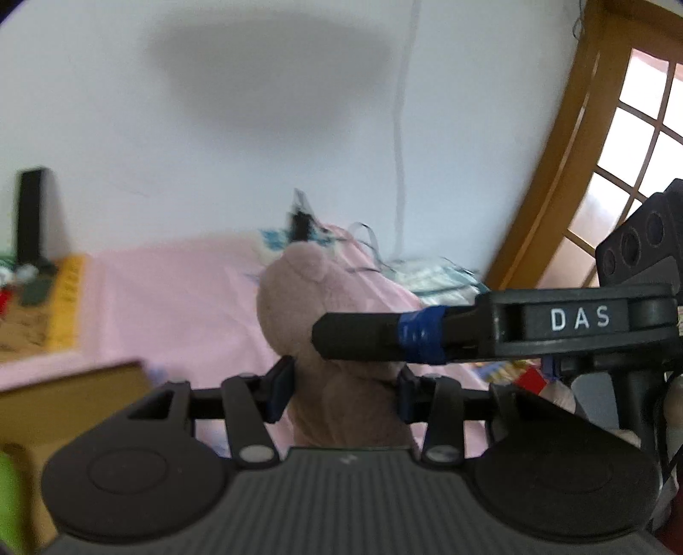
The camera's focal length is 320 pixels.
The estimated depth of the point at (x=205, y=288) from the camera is 49.9 centimetres.
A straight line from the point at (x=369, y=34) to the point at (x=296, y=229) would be 44.0 centimetres long.
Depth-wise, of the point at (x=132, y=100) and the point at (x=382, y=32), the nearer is the point at (x=132, y=100).
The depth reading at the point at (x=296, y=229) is 56.4 centimetres.
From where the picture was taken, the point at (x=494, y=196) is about 111.4 centimetres away.
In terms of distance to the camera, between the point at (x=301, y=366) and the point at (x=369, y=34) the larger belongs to the point at (x=369, y=34).
